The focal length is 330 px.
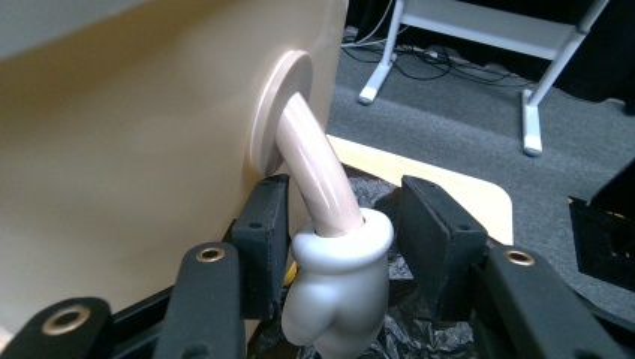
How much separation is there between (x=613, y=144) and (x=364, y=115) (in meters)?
1.12

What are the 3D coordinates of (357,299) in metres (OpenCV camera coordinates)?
(0.011, 0.032, 0.085)

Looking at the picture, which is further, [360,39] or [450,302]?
[360,39]

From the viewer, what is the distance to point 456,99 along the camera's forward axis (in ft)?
5.23

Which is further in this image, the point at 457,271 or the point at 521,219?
the point at 521,219

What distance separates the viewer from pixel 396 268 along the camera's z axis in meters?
0.24

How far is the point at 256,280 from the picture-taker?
74 millimetres

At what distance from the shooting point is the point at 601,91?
163.0 centimetres

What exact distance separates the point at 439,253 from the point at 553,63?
1.77 m

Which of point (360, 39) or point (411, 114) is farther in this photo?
point (360, 39)

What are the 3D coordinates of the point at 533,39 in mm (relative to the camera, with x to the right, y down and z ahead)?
(955, -615, 1420)

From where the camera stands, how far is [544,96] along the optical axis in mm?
1661

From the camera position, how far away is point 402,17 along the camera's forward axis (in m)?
1.55

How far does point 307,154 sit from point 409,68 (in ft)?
6.03

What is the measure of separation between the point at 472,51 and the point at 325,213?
205.7 centimetres

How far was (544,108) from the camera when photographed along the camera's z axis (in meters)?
1.60

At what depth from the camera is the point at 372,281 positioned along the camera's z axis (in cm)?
8.6

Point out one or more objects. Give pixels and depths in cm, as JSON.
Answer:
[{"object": "white glove", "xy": [337, 292], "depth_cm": 8.4}]
